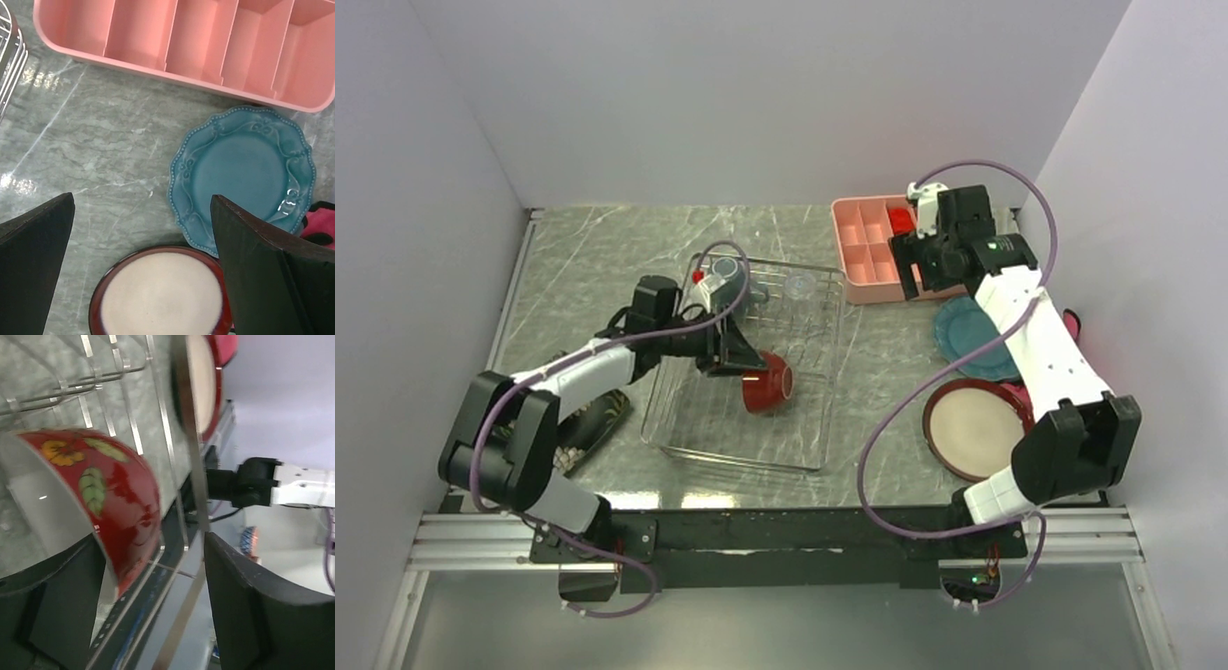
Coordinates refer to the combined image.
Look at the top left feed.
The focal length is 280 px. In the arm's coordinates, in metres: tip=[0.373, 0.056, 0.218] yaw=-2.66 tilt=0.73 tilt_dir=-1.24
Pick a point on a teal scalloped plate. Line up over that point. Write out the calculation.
Teal scalloped plate: at (244, 174)
Spot straight below the gripper: (126, 155)
Error right in the picture ≈ 0.159 m
Error up in the picture ≈ -0.029 m
Picture right, in the arm's axes = (cos(yaw), sin(yaw)) = (cos(-2.66), sin(-2.66)) = (-0.886, -0.463)
Picture up, in the arm's axes = (-sin(yaw), cos(yaw)) = (0.463, -0.886)
Move = error right × picture right + error up × picture up = 0.159 × (-0.886, -0.463) + (-0.029) × (0.463, -0.886) = (-0.154, -0.048) m
Target = tip + move = (0.373, 0.056) + (-0.154, -0.048) = (0.219, 0.008) m
Distance to move = √((-0.154)² + (-0.048)²) = 0.161 m
Lined up already (within 0.02 m)? 0.161 ≥ 0.02, so no
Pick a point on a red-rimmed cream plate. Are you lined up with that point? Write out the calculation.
Red-rimmed cream plate: at (162, 293)
Spot straight below the gripper: (126, 155)
Error right in the picture ≈ 0.048 m
Error up in the picture ≈ -0.194 m
Picture right, in the arm's axes = (cos(yaw), sin(yaw)) = (cos(-2.66), sin(-2.66)) = (-0.886, -0.463)
Picture up, in the arm's axes = (-sin(yaw), cos(yaw)) = (0.463, -0.886)
Move = error right × picture right + error up × picture up = 0.048 × (-0.886, -0.463) + (-0.194) × (0.463, -0.886) = (-0.132, 0.150) m
Target = tip + move = (0.373, 0.056) + (-0.132, 0.150) = (0.241, 0.206) m
Distance to move = √((-0.132)² + 0.150²) = 0.200 m
Lined up (within 0.02 m)? 0.200 ≥ 0.02, so no
